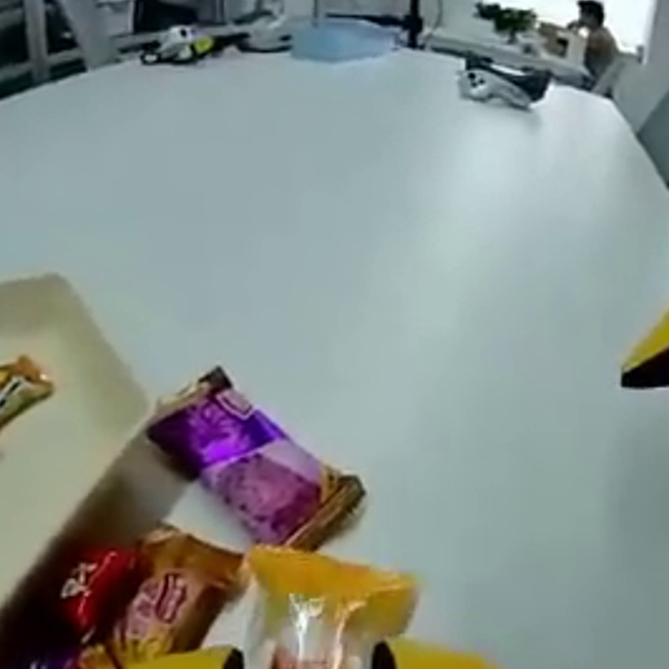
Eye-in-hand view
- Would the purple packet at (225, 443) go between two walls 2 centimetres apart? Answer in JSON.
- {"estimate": false}
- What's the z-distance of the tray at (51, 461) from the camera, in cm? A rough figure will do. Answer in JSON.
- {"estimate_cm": 19}
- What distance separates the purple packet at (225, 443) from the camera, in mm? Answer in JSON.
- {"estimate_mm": 188}
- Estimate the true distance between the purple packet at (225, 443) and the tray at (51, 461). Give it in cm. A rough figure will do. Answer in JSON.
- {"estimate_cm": 7}
